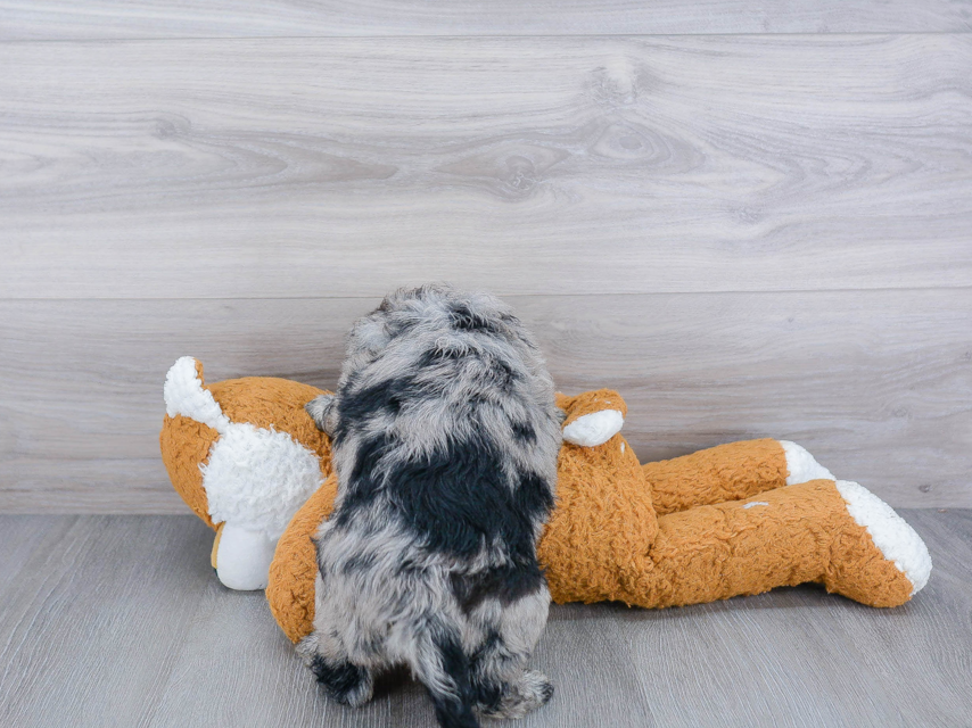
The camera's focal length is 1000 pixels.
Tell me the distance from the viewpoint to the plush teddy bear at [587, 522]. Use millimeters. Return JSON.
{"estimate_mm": 738}
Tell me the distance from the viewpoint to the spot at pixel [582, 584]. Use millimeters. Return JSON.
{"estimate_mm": 753}
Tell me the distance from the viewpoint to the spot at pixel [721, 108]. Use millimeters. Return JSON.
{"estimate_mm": 828}
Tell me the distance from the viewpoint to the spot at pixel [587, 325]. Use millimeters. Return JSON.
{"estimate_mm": 867}
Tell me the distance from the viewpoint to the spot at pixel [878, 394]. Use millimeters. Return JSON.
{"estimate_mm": 888}
